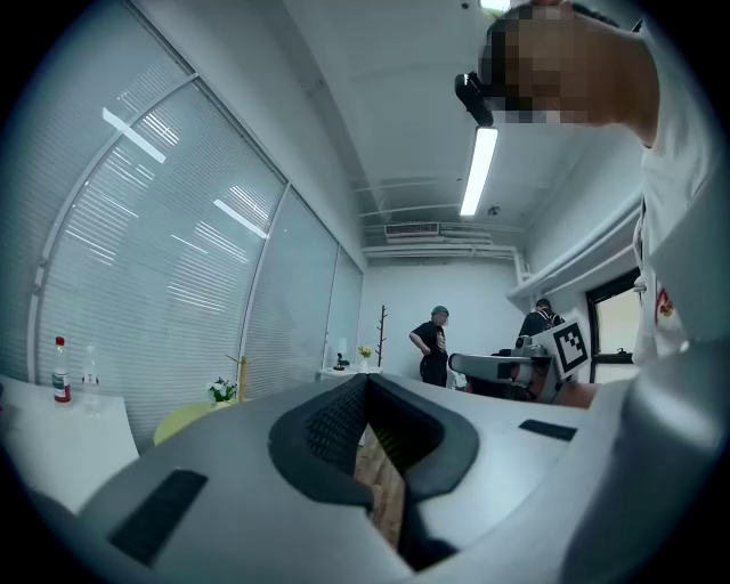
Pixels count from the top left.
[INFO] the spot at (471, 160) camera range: 126 cm
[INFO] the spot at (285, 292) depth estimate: 135 cm
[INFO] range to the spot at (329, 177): 187 cm
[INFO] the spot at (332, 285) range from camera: 210 cm
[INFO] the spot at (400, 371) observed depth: 269 cm
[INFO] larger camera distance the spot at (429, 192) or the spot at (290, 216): The spot at (429, 192)
